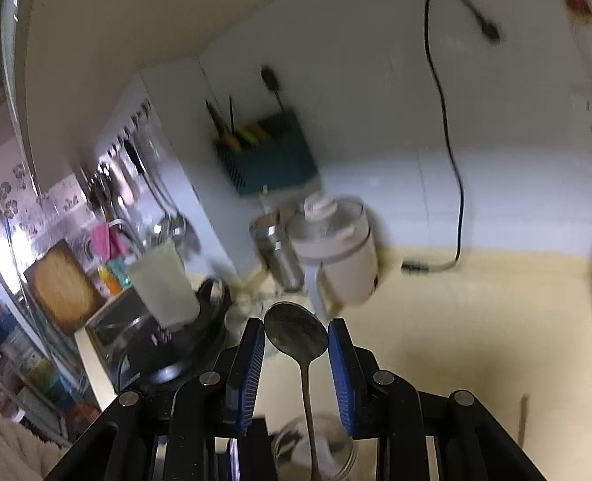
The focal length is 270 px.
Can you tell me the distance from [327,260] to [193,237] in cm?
42.9

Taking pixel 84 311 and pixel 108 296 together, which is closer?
pixel 84 311

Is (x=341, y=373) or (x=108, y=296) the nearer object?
(x=341, y=373)

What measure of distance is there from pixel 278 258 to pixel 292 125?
0.305 meters

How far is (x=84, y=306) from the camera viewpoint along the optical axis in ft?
3.479

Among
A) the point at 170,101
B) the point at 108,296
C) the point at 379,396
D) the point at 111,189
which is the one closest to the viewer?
the point at 379,396

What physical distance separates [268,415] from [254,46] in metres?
0.734

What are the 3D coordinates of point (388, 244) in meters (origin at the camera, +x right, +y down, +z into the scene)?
(0.216, 0.008, 0.616)

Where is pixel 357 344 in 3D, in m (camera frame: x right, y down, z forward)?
(0.113, 0.189, 0.469)

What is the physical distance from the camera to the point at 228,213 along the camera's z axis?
68.6cm

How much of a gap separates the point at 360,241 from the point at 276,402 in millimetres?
330

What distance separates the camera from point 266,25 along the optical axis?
45.3 centimetres

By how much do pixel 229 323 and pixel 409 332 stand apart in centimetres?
33.4

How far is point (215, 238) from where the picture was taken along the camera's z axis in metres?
0.680

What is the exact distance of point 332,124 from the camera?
20.67 inches

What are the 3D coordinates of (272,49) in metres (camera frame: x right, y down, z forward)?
(-0.049, -0.409, 0.483)

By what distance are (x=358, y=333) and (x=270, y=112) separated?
20.07 inches

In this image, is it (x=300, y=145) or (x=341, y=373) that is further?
(x=300, y=145)

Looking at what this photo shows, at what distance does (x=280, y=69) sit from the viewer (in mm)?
504

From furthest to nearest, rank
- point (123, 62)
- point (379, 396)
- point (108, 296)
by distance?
1. point (108, 296)
2. point (123, 62)
3. point (379, 396)

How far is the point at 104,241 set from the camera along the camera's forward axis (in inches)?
31.17

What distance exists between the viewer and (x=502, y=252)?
0.449 metres

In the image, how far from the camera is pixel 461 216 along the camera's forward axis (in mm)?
433
